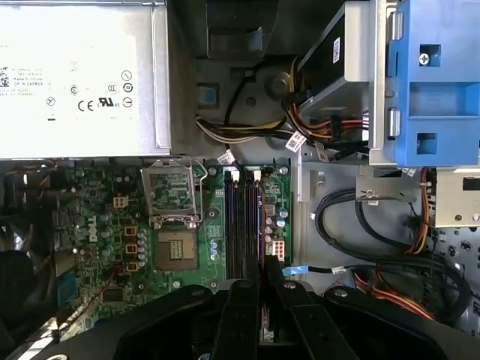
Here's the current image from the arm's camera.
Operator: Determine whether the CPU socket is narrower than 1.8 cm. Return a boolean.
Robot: False
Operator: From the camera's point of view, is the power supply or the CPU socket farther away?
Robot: The CPU socket.
